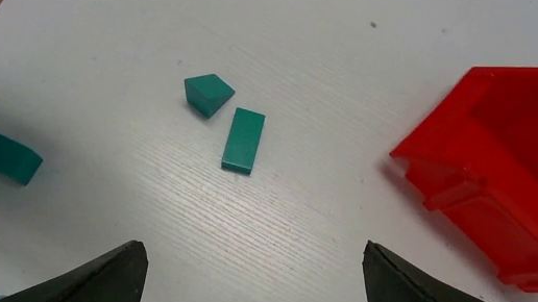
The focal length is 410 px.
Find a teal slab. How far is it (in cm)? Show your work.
Position in the image: (240, 153)
Edges: (235, 170), (250, 112)
Apparent span = sqrt((250 - 235)^2 + (170 - 112)^2) = 60 px
Actual span: about 5.1 cm
Depth = focal length * actual span / apparent span = 410 * 5.1 / 60 = 34.9 cm
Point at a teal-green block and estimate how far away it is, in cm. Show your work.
Position in the image: (206, 92)
Edges: (193, 78), (221, 107)
Apparent span = sqrt((221 - 193)^2 + (107 - 78)^2) = 40 px
Actual span: about 3.3 cm
Depth = focal length * actual span / apparent span = 410 * 3.3 / 40 = 33.8 cm
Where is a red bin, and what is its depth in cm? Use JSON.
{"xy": [506, 156], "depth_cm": 38.0}
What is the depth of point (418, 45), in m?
0.391
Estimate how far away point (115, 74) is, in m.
0.339
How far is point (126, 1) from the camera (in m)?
0.355
